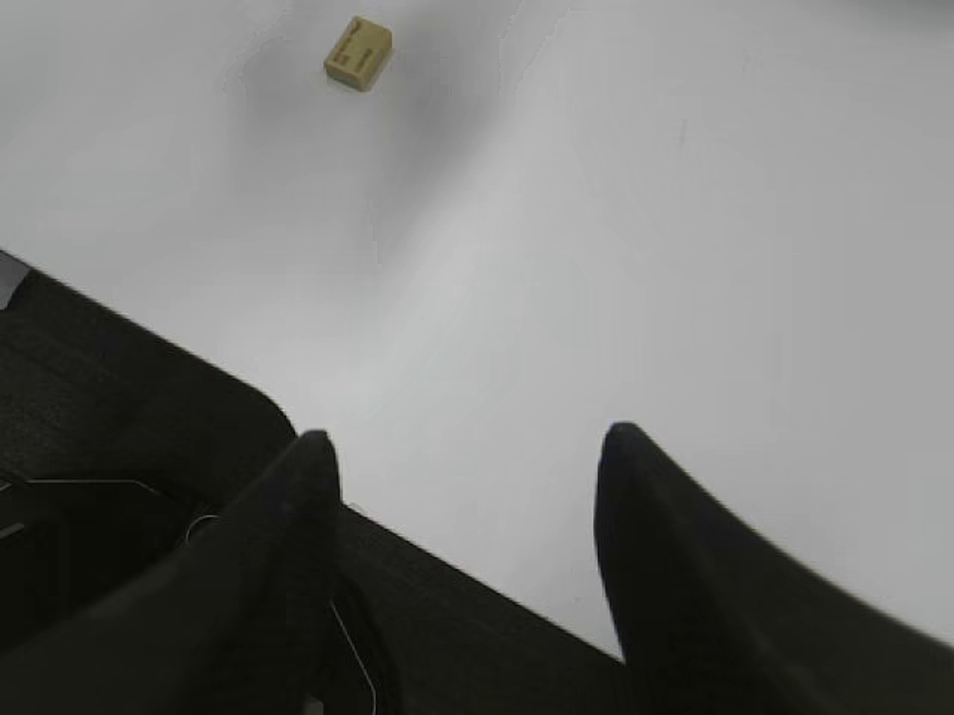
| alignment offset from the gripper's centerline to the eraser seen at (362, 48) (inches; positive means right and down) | [-1.9, -2.0] |
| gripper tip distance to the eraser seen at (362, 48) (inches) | 11.7 |
